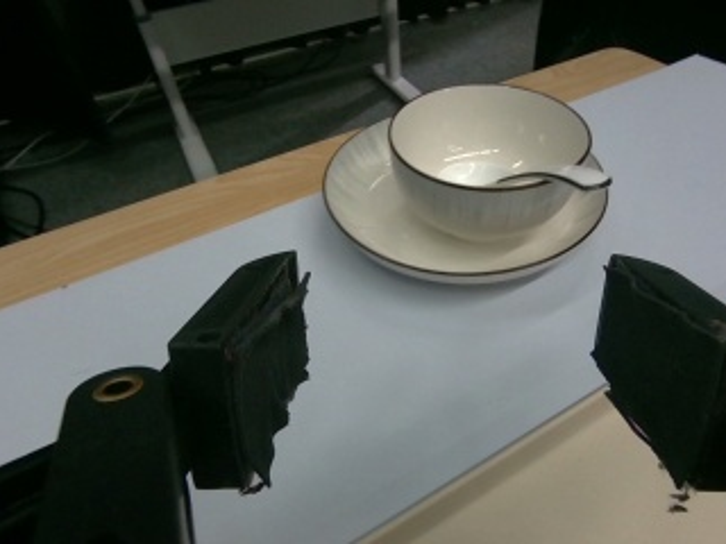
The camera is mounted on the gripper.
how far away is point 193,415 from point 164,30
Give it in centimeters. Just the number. 165.4
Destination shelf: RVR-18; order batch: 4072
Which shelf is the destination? RVR-18
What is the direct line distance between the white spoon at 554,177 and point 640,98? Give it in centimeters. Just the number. 27.7
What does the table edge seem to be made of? Wood or wood-look laminate
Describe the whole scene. A table partly covered by a white sheet holds a cream, dark-rimmed bowl on a plate, with a spoon resting in it. Two dark gripper jaws with ragged pads are in the foreground. Behind the table are a dark floor, pale metal legs and some cables.
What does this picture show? A dark two-jawed gripper is open in front of a cream bowl on a matching plate, with a spoon in the bowl.
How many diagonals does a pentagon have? A pentagon has five diagonals.
